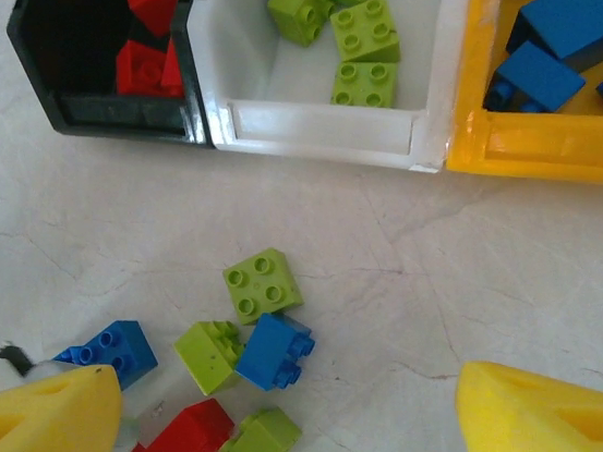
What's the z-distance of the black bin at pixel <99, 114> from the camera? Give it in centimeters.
25.4
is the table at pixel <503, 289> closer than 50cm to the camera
yes
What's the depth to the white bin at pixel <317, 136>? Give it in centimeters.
21.3
